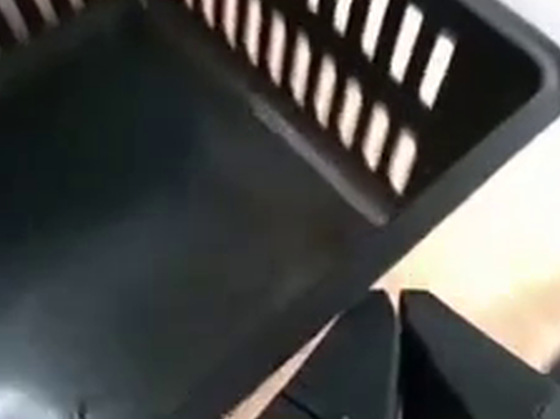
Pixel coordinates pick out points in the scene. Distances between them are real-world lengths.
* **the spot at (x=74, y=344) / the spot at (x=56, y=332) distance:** 0.8 centimeters.
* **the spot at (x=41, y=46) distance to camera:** 33.6 centimeters.
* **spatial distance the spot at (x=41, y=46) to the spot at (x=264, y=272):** 12.9 centimeters.
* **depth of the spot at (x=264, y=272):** 32.3 centimeters.
